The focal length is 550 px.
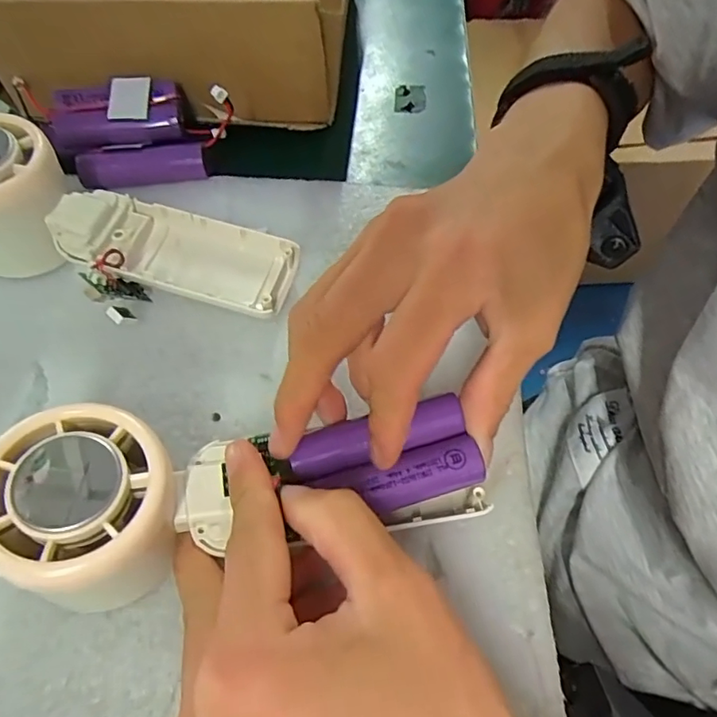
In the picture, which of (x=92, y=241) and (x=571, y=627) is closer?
(x=92, y=241)

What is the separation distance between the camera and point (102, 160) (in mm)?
291

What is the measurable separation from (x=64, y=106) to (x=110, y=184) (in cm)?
4.8

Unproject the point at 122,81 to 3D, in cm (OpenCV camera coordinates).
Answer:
(-12.9, -15.1, 30.1)

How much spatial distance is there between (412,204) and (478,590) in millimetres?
137

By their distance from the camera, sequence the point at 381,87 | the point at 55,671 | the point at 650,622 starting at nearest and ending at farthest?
the point at 55,671, the point at 650,622, the point at 381,87

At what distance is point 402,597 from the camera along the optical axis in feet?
0.479

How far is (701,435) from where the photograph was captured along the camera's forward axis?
0.238 metres

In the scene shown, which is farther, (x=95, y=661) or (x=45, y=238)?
(x=45, y=238)

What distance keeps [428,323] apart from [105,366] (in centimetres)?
15.6

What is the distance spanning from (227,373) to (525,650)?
15.7 cm

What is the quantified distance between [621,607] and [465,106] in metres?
0.319

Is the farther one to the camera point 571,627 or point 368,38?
point 368,38

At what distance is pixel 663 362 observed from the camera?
301 mm

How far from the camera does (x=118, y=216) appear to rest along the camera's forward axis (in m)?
0.258

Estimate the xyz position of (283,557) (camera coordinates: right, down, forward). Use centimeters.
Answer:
(-2.1, 5.6, 15.5)

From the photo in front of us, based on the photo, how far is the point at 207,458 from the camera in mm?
199

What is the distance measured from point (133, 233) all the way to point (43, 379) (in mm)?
78

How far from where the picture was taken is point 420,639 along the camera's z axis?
0.138 metres

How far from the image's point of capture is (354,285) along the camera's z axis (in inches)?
6.89

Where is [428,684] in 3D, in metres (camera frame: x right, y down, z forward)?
(0.017, 0.078, 0.132)

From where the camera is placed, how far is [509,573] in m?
0.201

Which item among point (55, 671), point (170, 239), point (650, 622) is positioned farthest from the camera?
point (650, 622)
